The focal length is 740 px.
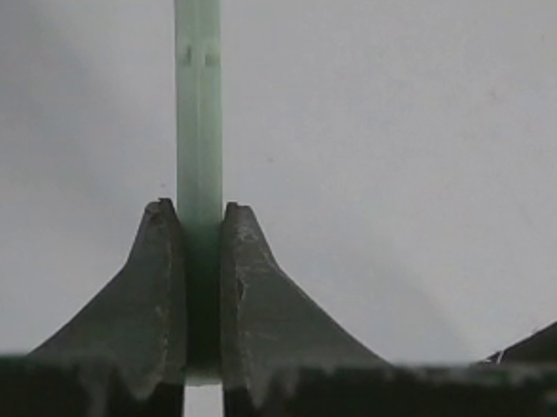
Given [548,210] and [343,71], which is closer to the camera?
[343,71]

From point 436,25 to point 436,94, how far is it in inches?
1.01

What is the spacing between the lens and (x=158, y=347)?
81 millimetres

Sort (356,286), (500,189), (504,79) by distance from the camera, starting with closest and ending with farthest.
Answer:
(504,79) → (500,189) → (356,286)

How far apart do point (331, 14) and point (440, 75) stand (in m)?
0.045

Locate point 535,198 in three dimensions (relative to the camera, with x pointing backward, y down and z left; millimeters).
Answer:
(-292, -4, -97)

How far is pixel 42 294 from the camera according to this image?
32.4 cm

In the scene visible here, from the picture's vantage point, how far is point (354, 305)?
0.319 metres

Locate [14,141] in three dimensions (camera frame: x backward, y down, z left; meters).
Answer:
(-0.290, -0.027, 0.106)

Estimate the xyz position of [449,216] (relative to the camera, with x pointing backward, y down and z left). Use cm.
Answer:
(-29.7, 0.2, -6.6)

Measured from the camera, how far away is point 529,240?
11.83 inches

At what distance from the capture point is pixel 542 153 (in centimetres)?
28.3

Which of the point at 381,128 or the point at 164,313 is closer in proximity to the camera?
the point at 164,313

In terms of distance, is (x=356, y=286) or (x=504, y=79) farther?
(x=356, y=286)

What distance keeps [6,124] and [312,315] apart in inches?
8.94

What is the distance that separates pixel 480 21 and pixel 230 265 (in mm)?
185

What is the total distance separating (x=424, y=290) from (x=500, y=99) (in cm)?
8.5

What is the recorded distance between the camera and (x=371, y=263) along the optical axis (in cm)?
30.9

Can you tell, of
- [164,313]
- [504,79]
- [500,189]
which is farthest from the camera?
[500,189]

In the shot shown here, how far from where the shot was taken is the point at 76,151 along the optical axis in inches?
11.44

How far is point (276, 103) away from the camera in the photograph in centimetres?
27.8

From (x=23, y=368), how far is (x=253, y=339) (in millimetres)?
51

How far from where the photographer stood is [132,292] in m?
0.097
